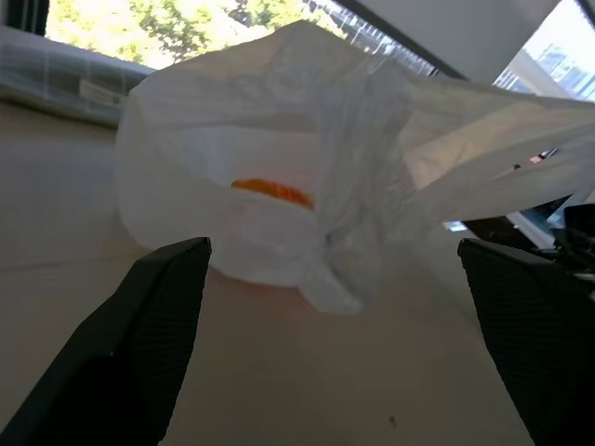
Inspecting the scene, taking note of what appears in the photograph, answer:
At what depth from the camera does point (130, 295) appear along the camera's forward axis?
67 millimetres

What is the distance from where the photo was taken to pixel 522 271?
0.08 meters

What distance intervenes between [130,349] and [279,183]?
23.1 cm

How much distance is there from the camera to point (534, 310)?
71 millimetres

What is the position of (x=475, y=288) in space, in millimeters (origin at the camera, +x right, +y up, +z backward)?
(46, -17, -95)

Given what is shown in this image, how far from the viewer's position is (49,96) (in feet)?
1.16

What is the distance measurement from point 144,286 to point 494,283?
3.03 inches

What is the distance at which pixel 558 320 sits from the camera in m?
0.07

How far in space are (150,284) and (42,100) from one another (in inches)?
14.81

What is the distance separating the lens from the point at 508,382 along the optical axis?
0.08 m

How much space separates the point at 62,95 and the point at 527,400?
438mm

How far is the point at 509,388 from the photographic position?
0.08m

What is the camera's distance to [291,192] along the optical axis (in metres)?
0.28

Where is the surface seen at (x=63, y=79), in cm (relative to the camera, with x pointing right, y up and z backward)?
(-24.4, 15.1, -37.6)

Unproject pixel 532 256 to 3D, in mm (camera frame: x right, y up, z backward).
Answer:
(55, -8, -85)

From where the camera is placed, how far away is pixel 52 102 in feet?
1.15

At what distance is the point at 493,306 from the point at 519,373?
0.02 metres
